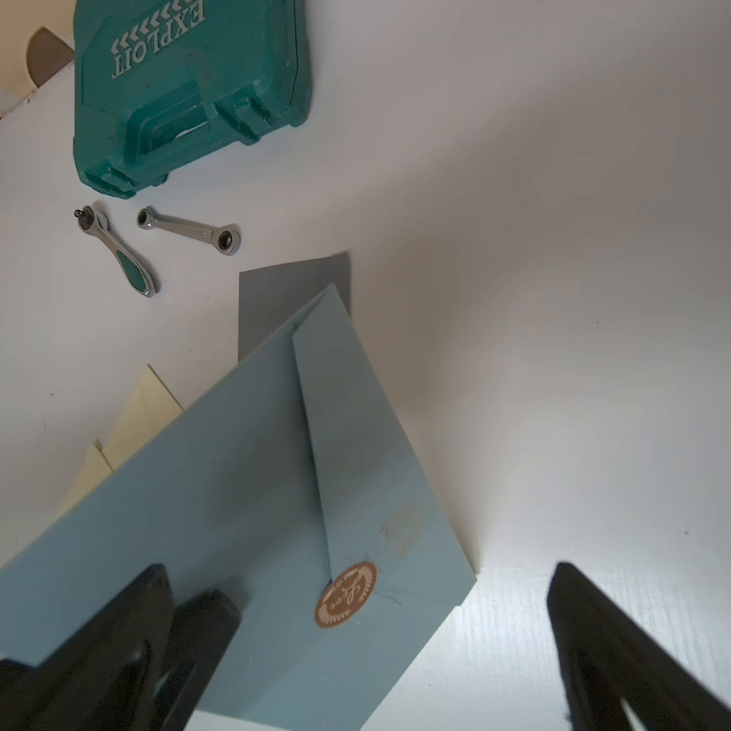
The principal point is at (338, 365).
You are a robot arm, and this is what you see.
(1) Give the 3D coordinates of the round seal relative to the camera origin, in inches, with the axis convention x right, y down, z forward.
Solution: (-0.1, 3.7, 6.9)
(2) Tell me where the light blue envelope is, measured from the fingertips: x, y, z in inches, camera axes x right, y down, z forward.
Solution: (-1.0, -0.5, 1.3)
